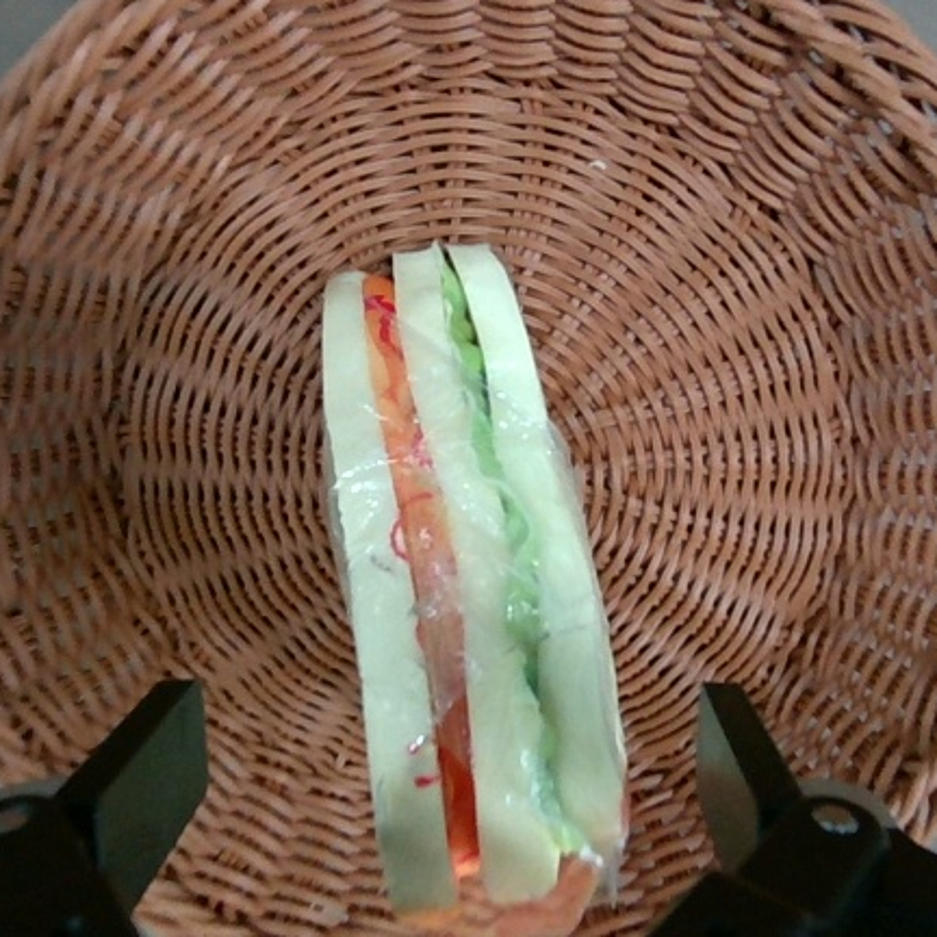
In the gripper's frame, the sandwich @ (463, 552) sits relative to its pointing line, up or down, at 2.5 centimetres up.
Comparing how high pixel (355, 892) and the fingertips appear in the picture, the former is lower.
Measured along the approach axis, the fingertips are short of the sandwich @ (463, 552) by 1.3 centimetres.
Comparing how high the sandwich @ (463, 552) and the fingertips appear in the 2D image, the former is higher.
